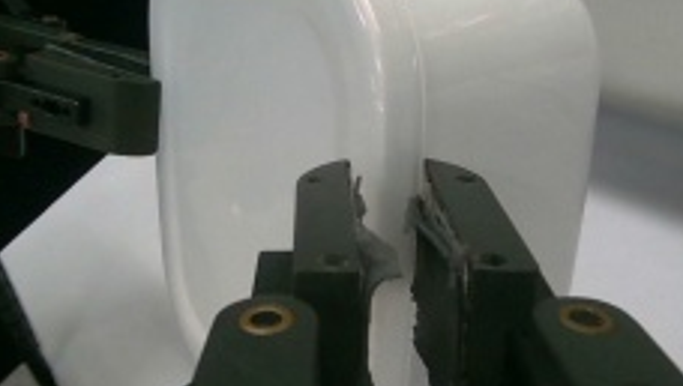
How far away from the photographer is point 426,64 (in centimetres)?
12.7

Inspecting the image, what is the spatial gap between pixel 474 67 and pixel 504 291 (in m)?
0.073

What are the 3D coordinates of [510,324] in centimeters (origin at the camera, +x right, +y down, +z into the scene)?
(2.0, 1.6, 7.9)

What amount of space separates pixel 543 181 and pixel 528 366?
10.5cm

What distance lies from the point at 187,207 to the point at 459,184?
11.7cm

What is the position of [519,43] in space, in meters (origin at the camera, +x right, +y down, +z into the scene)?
(0.042, -0.035, 0.152)

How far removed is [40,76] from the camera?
187mm

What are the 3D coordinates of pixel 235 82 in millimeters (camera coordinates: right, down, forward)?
(-29, -30, 174)

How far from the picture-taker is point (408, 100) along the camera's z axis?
11.7 centimetres

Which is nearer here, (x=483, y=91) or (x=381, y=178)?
(x=381, y=178)

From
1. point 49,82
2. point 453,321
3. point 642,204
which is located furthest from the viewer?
point 642,204

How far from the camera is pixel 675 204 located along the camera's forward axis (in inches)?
10.47

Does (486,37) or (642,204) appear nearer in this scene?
(486,37)

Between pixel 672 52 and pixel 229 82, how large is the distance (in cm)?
21.9

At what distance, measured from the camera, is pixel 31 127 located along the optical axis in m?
0.193

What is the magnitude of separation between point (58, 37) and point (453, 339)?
0.182m

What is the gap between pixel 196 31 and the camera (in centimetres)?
18.3

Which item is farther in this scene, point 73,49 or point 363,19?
point 73,49

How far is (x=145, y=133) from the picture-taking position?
19.1 centimetres

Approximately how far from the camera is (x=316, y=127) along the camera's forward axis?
0.482 feet

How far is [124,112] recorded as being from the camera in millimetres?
185

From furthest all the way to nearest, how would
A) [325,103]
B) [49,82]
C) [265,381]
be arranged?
[49,82] → [325,103] → [265,381]

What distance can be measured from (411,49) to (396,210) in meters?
0.030
